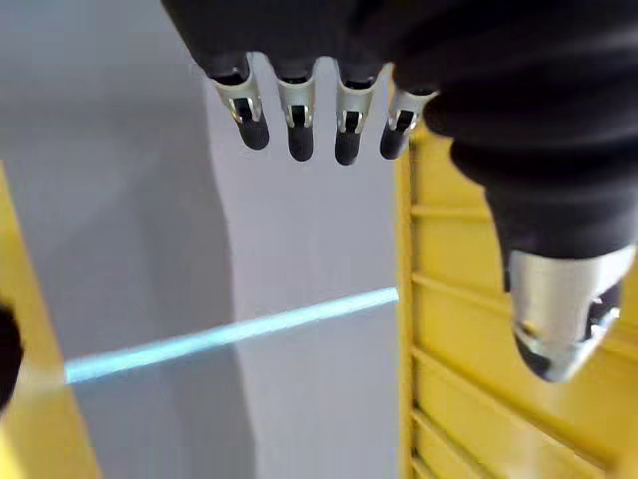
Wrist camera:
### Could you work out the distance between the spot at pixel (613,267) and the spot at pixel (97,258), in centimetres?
Around 70.6 centimetres, point to point.

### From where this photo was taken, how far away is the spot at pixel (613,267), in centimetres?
10.2 centimetres.

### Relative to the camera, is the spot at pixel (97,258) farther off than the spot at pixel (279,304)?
no

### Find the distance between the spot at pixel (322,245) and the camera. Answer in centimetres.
75.6 centimetres or so.

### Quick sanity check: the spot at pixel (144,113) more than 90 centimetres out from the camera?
no

